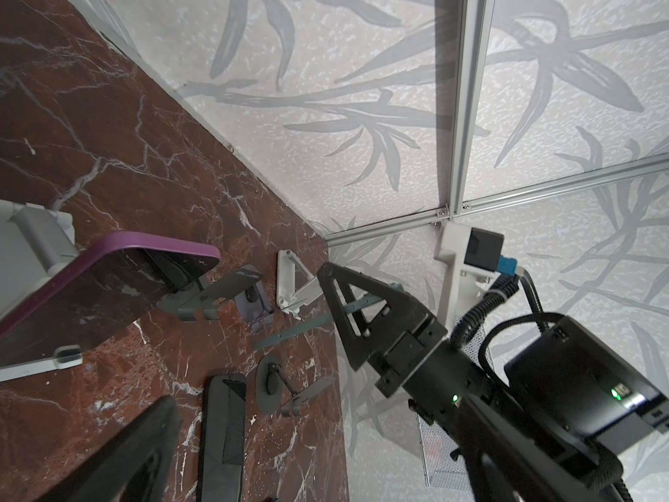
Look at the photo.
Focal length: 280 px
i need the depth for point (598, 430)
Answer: Approximately 7 inches
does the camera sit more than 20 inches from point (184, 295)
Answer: No
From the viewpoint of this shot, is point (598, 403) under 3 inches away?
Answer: No
